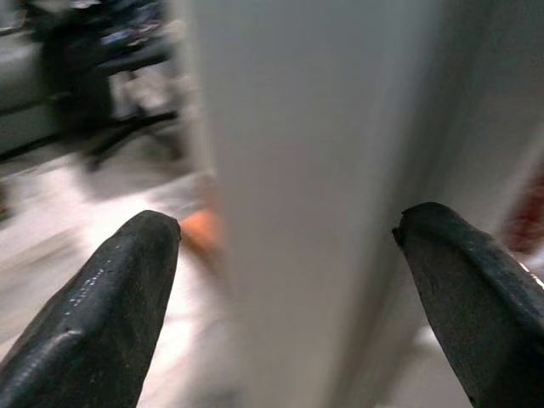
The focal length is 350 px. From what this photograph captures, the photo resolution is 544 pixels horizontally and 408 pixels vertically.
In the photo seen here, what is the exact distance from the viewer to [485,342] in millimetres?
64

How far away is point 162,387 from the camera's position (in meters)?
0.797

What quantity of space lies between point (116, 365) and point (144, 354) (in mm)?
13

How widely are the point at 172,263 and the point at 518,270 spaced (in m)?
0.082

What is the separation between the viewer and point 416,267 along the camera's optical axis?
3.67 inches

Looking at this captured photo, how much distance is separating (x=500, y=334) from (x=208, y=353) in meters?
0.872

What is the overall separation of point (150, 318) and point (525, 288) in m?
0.076

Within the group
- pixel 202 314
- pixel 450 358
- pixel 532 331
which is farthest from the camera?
pixel 202 314

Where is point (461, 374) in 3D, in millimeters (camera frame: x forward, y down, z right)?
(74, 38, 42)

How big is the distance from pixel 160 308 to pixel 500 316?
0.241 ft

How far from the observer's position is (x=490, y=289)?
0.063 m

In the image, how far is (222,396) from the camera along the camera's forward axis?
2.570 ft

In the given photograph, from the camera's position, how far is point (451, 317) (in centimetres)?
7.5

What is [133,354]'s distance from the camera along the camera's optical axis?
6.8 centimetres

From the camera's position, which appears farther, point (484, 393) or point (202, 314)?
point (202, 314)

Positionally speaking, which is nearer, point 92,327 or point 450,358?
point 92,327

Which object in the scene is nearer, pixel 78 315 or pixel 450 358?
pixel 78 315

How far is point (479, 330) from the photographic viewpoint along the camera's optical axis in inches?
2.58

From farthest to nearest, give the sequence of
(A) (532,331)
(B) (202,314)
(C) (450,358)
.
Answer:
(B) (202,314) > (C) (450,358) > (A) (532,331)

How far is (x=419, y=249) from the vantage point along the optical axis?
0.292 feet

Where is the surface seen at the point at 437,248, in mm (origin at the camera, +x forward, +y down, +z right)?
(80, 11, 40)

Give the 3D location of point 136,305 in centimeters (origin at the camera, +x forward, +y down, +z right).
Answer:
(7.0, 2.1, -2.7)
